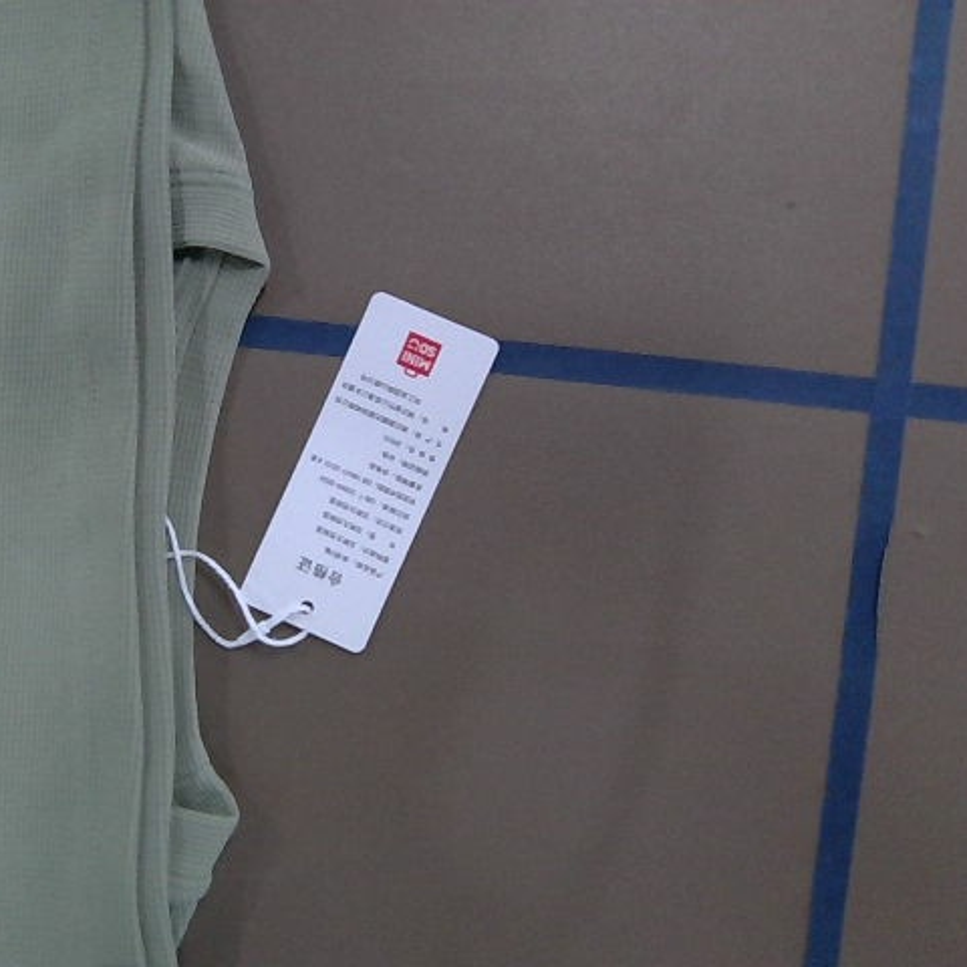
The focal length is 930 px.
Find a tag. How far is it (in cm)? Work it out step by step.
Location: (413, 371)
Endpoints: (298, 627), (438, 317)
Apparent size = sqrt((438 - 298)**2 + (627 - 317)**2) = 340 px
Actual size ~ 9.9 cm
Depth = focal length * actual size / apparent size = 930 * 9.9 / 340 = 27.1 cm
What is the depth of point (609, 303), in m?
0.269
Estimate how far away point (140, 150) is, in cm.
27.1
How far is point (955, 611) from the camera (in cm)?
26.1
